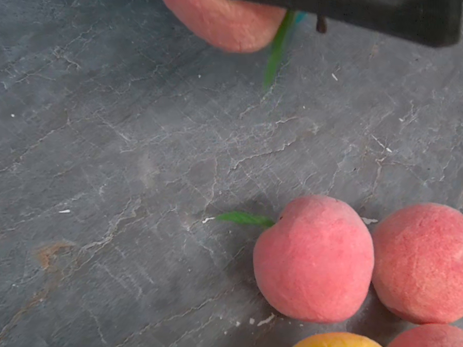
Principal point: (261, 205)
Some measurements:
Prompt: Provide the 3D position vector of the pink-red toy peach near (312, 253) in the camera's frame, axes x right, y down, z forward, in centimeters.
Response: [2.8, 2.0, 18.4]

